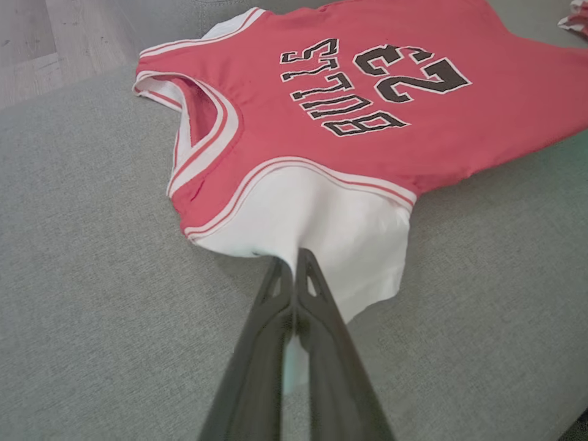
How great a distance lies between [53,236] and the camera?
21.1 cm

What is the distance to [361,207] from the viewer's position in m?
0.151

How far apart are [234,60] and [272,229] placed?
0.254m

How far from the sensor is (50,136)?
10.36 inches

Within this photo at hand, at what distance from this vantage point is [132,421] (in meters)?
0.161

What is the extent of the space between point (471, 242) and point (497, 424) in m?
0.121

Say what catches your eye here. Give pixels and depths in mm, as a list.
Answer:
- jersey [513, 103]: 263 mm

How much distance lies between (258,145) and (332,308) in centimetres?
18.3

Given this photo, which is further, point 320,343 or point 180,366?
point 180,366

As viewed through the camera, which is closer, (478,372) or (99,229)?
(478,372)

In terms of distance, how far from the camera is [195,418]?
16.3 centimetres

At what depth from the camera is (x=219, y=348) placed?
181 mm

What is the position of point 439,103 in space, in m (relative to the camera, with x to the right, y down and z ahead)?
(0.130, -0.105, 0.270)

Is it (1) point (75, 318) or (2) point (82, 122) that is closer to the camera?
(1) point (75, 318)

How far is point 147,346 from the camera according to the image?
179 millimetres

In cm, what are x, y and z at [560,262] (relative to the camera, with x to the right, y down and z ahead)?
(20.8, 3.3, 22.5)

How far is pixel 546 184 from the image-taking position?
254 millimetres

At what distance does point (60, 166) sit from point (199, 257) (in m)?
0.151
